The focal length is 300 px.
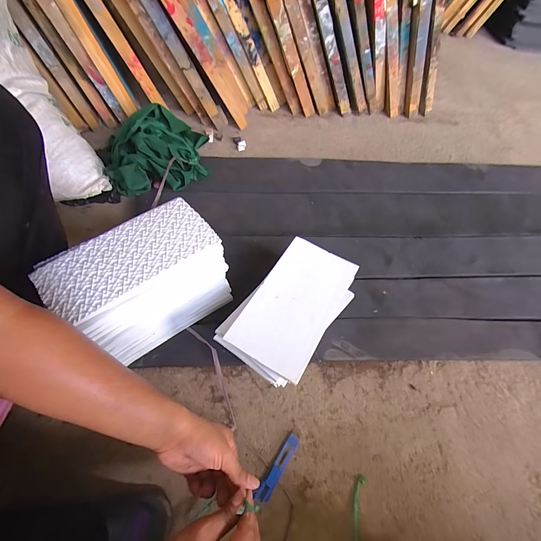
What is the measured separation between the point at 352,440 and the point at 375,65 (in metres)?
1.141

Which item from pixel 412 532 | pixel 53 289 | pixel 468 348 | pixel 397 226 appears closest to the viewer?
pixel 53 289

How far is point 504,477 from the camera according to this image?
1.960 ft

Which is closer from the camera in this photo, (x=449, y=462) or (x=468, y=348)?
(x=449, y=462)

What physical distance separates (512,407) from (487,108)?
1.246 meters

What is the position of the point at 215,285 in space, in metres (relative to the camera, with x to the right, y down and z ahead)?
(-0.118, 0.032, 0.639)

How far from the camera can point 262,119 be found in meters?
1.112

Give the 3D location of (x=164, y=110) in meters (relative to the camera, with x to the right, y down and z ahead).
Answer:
(-0.312, -0.470, 0.868)

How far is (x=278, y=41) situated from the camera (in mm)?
903

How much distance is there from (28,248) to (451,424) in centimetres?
88.3

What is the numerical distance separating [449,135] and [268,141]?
0.718 meters

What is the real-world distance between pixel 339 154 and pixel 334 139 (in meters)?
0.084

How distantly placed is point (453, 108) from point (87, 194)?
1434 mm

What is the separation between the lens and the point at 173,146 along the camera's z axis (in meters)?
0.866

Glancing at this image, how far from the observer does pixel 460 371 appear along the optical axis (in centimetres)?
69.7

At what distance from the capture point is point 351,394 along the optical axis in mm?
658

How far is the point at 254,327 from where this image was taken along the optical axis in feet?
1.856

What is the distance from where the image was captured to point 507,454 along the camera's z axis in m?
0.616

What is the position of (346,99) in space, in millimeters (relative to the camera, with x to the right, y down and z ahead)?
(286, -641, 1107)

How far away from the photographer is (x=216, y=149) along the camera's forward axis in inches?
39.97

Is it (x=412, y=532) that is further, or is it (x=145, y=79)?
(x=145, y=79)

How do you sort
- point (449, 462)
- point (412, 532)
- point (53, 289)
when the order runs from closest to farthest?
1. point (53, 289)
2. point (412, 532)
3. point (449, 462)
